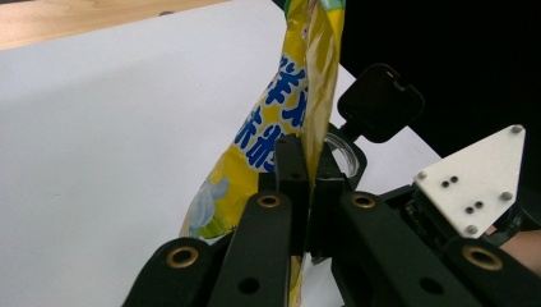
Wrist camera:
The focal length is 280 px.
Query: Verify: the spot at (61, 69) has smaller depth from the camera than the spot at (172, 47).
Result: Yep.
Query: Camera-to-spot at (314, 193) range? Roughly is fine.
Result: 8 cm.
Query: Please tell me the depth of the spot at (135, 191) as seen from the camera. Roughly is fine.
Result: 27 cm.
Query: The spot at (111, 21) or the spot at (114, 210): which one is farther away from the camera?
Result: The spot at (111, 21).
Query: For this image, is the spot at (119, 243) less than 15 cm away from the camera?
Result: Nope.
Query: Measure how far the spot at (61, 69) and the spot at (172, 47) are from each other. Roughly is fine.
Result: 14 cm.
Query: dist the spot at (111, 21) to the spot at (135, 191)? Roughly is fine.
Result: 27 cm.
Query: how far the spot at (314, 193) from the spot at (119, 243)
Roughly is fine.
Result: 22 cm.
